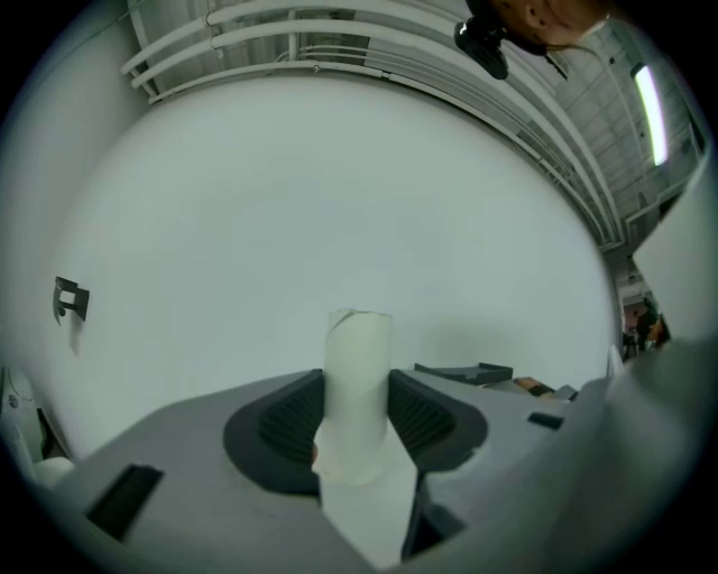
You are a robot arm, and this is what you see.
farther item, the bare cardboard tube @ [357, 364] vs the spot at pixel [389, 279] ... The spot at pixel [389, 279].
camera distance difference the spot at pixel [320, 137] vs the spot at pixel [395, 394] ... 30 cm.
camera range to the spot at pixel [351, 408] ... 10 cm.
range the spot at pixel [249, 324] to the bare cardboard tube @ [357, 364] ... 25 cm.
